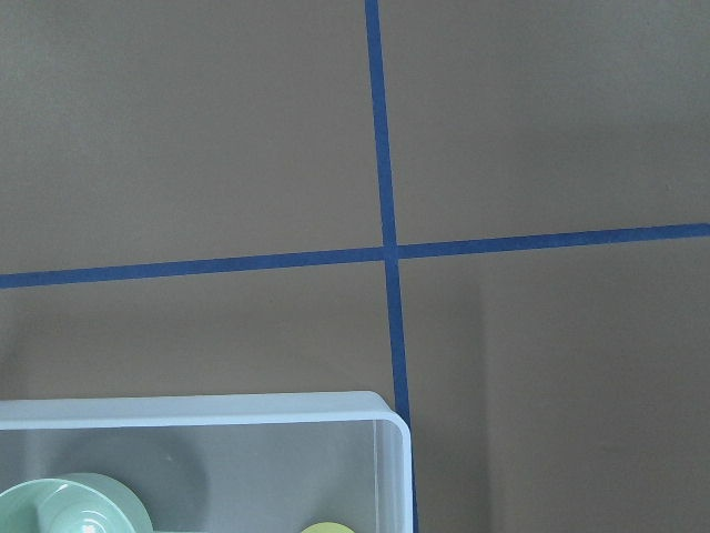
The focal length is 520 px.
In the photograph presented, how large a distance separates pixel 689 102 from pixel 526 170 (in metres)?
0.131

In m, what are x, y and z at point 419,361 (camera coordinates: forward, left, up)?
(0.371, -0.046, -0.066)

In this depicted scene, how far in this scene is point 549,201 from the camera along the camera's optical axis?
1.231ft

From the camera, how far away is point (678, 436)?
1.202 ft

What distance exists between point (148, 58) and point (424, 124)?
21.1cm

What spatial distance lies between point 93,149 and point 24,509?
0.873 feet

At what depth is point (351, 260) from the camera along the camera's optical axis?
0.375m

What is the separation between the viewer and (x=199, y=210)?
378 millimetres

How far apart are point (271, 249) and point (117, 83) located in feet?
0.555

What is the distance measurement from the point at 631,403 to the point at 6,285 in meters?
0.461

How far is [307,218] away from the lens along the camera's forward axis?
377 millimetres

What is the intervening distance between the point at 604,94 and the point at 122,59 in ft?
1.171

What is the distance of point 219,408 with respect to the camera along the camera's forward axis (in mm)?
309

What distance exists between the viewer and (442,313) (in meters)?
0.373

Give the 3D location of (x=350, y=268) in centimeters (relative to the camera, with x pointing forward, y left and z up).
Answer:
(37.5, 0.4, 0.1)

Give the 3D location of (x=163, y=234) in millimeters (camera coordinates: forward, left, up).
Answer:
(378, 140, 25)

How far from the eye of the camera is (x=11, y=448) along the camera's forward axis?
371 millimetres

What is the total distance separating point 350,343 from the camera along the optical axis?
0.373 m
